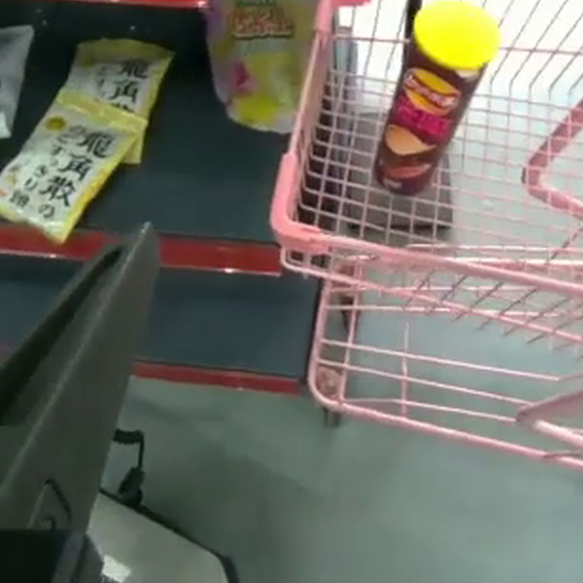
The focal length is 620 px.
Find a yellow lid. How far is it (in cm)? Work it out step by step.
Location: (457, 36)
Edge pixels: (415, 35), (498, 35)
Span in pixels = 498 − 415 = 83 px
True span ≈ 6.8 cm
Distance = focal length × true span / span in pixels = 620 × 6.8 / 83 = 50.8 cm
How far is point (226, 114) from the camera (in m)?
0.832
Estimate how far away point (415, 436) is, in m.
1.178
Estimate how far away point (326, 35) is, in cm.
61.9
